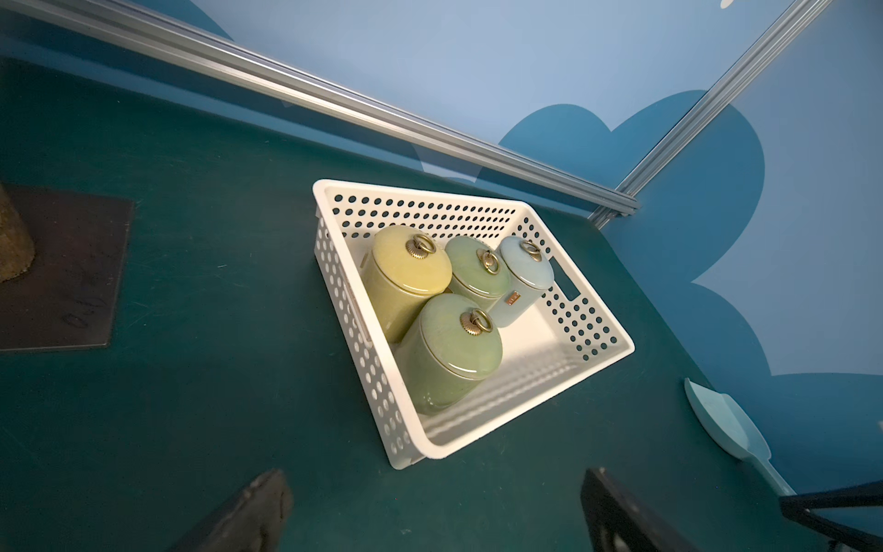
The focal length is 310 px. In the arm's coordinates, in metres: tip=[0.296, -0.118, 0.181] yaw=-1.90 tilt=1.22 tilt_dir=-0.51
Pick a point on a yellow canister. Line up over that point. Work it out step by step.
Yellow canister: pixel (406, 267)
Spot straight below the gripper: (327, 535)
Error right in the image ≈ 0.012 m
Error up in the image ≈ 0.164 m
Image right, in the arm's axes = (cos(yaw), sin(yaw)) = (cos(-1.90), sin(-1.90)) = (-0.323, -0.946)
Image up, in the arm's axes = (-sin(yaw), cos(yaw)) = (0.946, -0.323)
Move = error right × image right + error up × image up = 0.012 × (-0.323, -0.946) + 0.164 × (0.946, -0.323) = (0.151, -0.064) m
Goal = tip + move = (0.296, -0.118) + (0.151, -0.064) = (0.447, -0.182) m
Length of the move = √(0.151² + (-0.064)²) = 0.164 m
Lined up before moving (within 0.02 m)? 0.164 ≥ 0.02, so no
